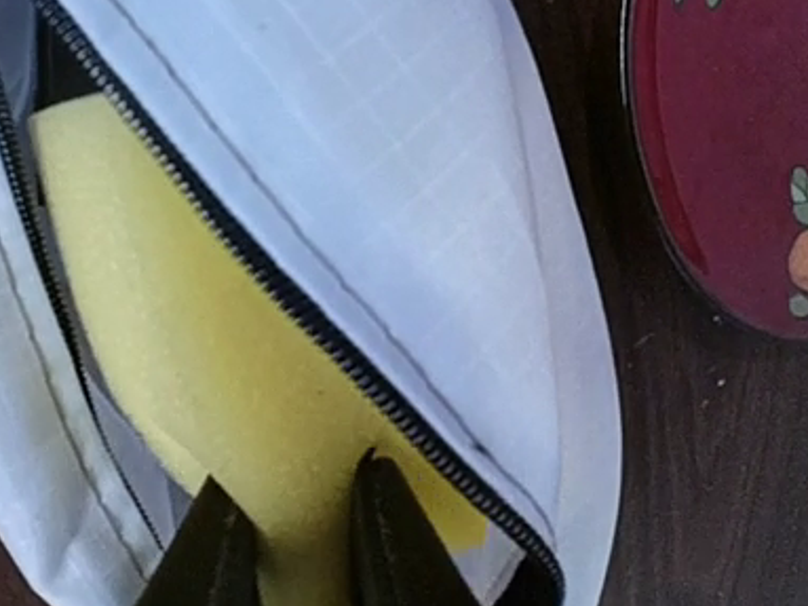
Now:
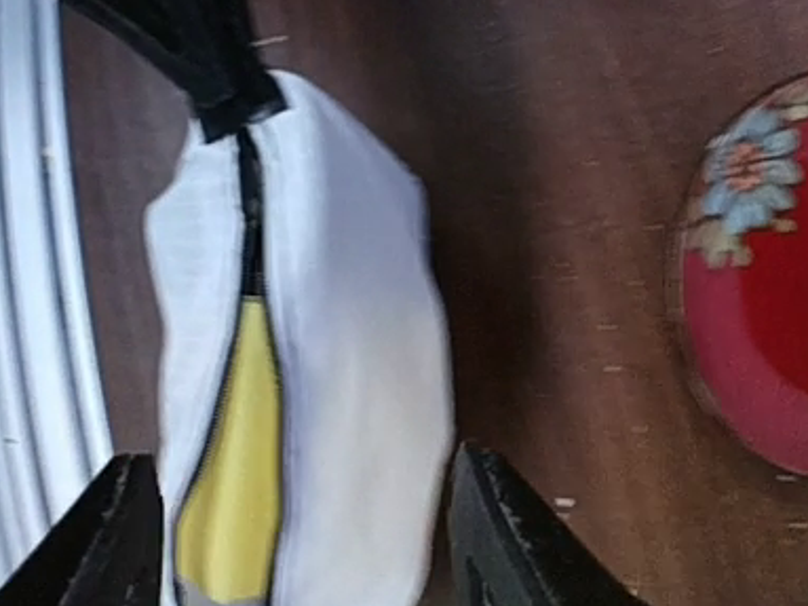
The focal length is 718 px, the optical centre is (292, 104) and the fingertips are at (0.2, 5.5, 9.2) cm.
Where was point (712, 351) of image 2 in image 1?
[666, 124]
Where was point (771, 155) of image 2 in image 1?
out of view
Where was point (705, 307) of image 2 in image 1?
[664, 56]
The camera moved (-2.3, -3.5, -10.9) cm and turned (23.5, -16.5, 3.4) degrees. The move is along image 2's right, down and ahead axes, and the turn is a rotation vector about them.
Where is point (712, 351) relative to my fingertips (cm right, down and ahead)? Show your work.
Match in image 1: (666, 124)
Lens distortion: too large to triangulate
Depth by eye ~ 21.7 cm
Right of the camera ~ 15.1 cm
Down from the camera ~ 8.9 cm
From the fingertips = (right, down, depth) - fingertips = (15.1, 8.9, 21.7) - (0.2, 5.5, 9.2) = (14.9, 3.4, 12.5) cm
Would closing now pinch that exact spot? no
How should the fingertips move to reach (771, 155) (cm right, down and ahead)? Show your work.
Match in image 1: out of view, so can't triangulate
Depth by eye ~ 23.3 cm
Right of the camera ~ 18.4 cm
Down from the camera ~ 1.9 cm
From the fingertips = (right, down, depth) - fingertips = (18.4, 1.9, 23.3) - (0.2, 5.5, 9.2) = (18.2, -3.6, 14.1) cm
Would closing now pinch that exact spot? no
